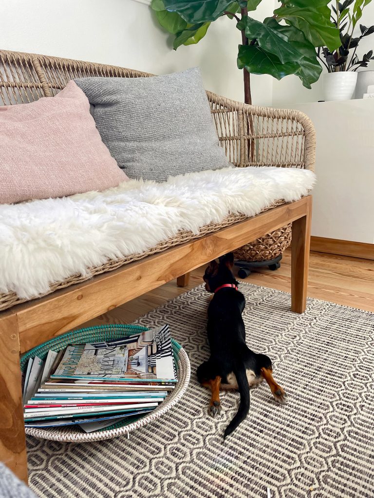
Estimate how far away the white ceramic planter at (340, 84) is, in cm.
185.4
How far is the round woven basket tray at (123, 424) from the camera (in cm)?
86.5
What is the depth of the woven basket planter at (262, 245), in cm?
171.4
